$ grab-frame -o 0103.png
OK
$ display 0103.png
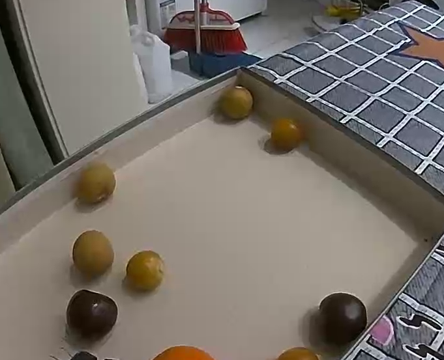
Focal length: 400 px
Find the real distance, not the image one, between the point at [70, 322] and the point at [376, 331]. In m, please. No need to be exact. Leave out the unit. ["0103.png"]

0.17

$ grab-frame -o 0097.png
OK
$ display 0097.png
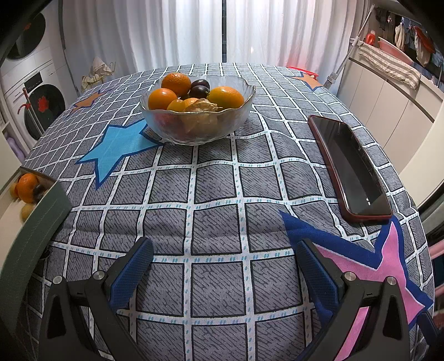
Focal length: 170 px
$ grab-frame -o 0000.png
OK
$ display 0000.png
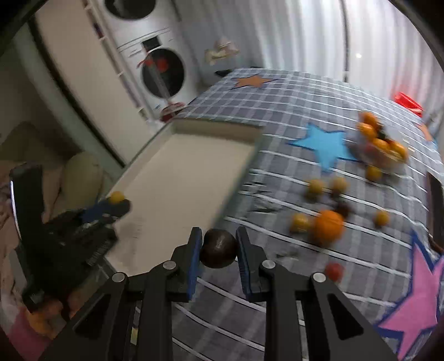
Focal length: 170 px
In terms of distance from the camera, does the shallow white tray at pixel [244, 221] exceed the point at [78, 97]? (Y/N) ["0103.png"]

N

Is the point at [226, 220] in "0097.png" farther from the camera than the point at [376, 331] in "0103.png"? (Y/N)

N

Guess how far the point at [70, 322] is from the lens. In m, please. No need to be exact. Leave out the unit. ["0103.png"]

0.20

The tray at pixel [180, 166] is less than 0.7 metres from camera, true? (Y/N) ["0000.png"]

Y

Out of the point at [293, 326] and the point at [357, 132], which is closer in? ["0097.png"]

point at [293, 326]

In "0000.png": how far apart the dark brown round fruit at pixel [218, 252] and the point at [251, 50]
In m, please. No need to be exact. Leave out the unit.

1.76

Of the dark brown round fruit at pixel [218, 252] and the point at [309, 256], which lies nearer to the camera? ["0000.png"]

dark brown round fruit at pixel [218, 252]

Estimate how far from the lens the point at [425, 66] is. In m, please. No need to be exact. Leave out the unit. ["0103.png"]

0.41

